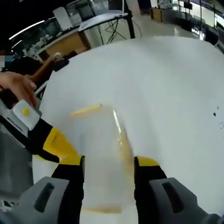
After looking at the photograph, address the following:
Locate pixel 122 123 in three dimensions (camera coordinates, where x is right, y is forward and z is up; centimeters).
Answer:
(2.3, 22.1, -2.7)

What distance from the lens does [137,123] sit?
0.213 metres

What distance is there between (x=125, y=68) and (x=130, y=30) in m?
0.510

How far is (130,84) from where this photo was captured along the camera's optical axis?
10.55 inches

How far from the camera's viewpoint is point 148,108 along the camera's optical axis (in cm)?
22.3

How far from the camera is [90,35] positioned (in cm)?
162.4

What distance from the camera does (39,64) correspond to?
649 millimetres

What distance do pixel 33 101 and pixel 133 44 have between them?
47.2 cm

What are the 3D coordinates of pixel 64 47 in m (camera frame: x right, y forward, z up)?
(-0.895, 1.437, 1.234)

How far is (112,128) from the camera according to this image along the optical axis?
0.728ft

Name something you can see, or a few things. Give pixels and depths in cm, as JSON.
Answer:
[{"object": "container", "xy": [101, 158], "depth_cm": 19.4}]

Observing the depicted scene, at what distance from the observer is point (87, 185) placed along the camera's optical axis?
0.556ft

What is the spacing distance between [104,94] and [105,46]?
323 mm

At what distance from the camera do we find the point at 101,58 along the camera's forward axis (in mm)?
375

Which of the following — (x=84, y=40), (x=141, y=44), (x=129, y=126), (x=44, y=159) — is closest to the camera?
(x=44, y=159)

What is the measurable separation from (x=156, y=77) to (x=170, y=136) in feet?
0.564

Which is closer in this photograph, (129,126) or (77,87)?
(129,126)

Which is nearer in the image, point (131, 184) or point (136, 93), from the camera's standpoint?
point (131, 184)
